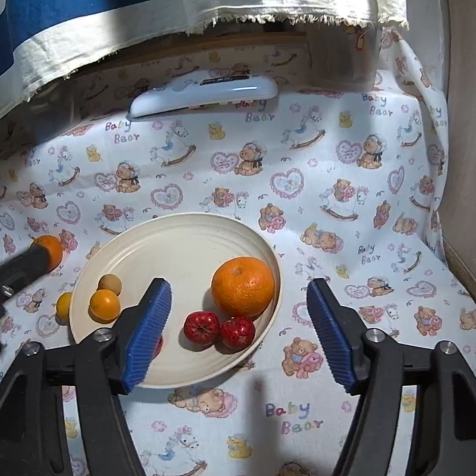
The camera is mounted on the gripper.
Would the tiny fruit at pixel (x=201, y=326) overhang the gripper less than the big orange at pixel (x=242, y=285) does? Yes
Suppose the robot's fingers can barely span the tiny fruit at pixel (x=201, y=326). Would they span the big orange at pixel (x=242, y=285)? No
